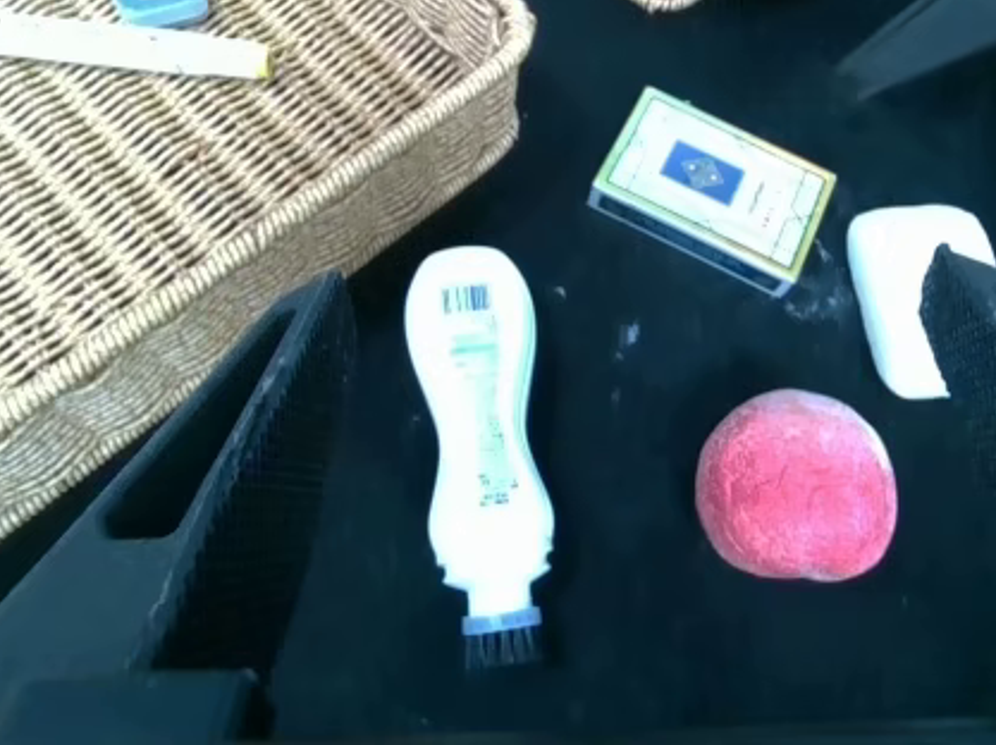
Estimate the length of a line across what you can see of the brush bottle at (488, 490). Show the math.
Physical size ≈ 13.7 cm
Endpoints: (461, 246), (504, 630)
Size in the image = √((504 − 461)² + (630 − 246)²) = 386 px
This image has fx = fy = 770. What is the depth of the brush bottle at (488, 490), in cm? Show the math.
Depth = focal length × physical size ÷ size in the image = 770 × 13.7 ÷ 386 = 27.3 cm
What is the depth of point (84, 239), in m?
0.302
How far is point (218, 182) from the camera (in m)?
0.320
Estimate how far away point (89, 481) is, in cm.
27.5
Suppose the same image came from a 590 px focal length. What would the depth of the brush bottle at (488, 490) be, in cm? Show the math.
Depth = focal length × physical size ÷ size in the image = 590 × 13.7 ÷ 386 = 20.9 cm
